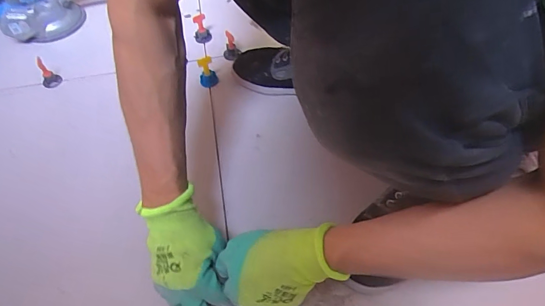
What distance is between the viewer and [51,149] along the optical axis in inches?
40.84

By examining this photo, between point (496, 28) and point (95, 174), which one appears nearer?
point (496, 28)

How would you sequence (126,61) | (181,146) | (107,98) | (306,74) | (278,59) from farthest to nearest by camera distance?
(107,98) → (278,59) → (181,146) → (126,61) → (306,74)

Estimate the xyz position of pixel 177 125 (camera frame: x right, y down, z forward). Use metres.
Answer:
(-0.105, -0.031, 0.424)

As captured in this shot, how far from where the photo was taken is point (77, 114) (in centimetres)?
113.5

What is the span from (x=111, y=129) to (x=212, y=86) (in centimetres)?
67.8

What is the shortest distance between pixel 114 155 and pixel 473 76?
1.191 m

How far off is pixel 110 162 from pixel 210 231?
0.858m

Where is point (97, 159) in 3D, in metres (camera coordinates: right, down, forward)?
(-0.523, 0.019, 1.138)

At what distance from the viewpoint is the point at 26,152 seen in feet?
3.163

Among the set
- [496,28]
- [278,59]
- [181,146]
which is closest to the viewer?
[496,28]

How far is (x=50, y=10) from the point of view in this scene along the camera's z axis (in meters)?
0.751

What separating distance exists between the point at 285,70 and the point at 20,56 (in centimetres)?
79.9

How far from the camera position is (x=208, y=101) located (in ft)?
2.201

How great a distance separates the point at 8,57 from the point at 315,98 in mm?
1069

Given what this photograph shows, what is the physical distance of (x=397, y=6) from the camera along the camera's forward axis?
0.149 metres

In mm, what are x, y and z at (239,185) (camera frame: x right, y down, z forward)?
(-50, 49, 570)

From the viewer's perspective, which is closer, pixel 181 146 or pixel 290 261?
pixel 290 261

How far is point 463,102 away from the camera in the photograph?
155mm

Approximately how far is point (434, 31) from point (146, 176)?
0.349 metres

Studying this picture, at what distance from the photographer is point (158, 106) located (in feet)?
1.305

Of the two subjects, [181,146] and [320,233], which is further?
[181,146]

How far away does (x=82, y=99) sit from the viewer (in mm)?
1159
